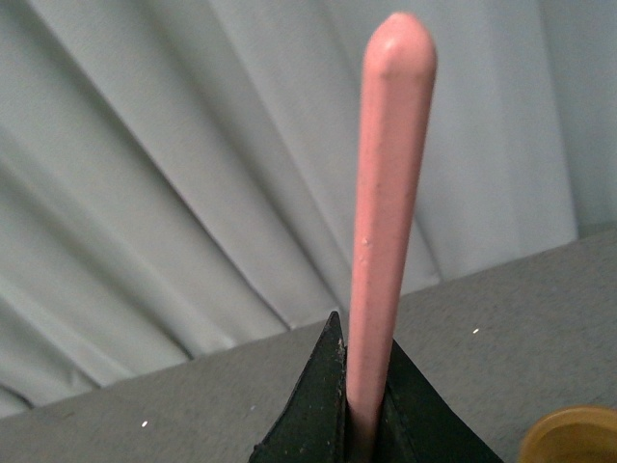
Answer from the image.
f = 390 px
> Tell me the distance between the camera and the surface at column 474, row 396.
About 0.377 meters.
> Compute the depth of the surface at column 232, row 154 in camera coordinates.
About 0.395 meters.
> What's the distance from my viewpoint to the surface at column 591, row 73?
About 0.360 meters.
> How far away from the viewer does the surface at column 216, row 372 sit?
About 0.567 meters.
